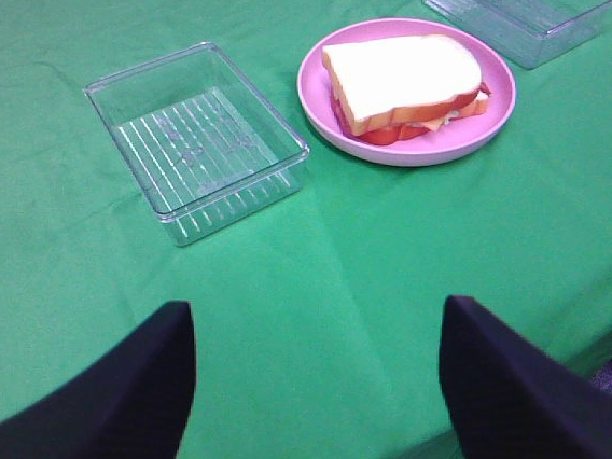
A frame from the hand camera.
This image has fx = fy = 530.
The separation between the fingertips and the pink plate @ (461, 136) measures 41.8 centimeters.
